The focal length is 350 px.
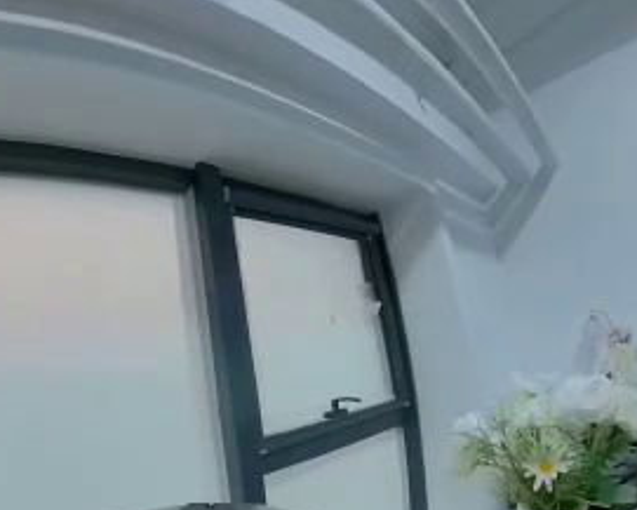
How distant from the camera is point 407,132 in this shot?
5.117ft

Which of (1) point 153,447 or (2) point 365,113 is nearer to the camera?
(1) point 153,447

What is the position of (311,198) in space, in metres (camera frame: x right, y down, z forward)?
(-0.024, -0.219, 1.431)

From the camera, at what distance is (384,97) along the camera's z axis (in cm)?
132.3

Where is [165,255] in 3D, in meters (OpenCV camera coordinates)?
(-0.411, -0.011, 0.918)

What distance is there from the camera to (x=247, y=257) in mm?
1107

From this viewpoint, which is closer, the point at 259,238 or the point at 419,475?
the point at 259,238

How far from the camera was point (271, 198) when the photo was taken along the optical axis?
1.238 m

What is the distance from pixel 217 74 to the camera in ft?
2.930

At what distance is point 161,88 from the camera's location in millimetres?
738

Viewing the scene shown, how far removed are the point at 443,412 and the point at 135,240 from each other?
1336 mm

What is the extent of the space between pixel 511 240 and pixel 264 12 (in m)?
2.036

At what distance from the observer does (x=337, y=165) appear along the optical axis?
127.0cm

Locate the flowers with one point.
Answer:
[570, 435]

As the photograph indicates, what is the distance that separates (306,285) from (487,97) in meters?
2.191

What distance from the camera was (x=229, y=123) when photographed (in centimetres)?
92.5

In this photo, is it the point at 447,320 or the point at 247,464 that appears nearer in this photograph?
the point at 247,464

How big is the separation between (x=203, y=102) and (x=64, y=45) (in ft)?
1.114
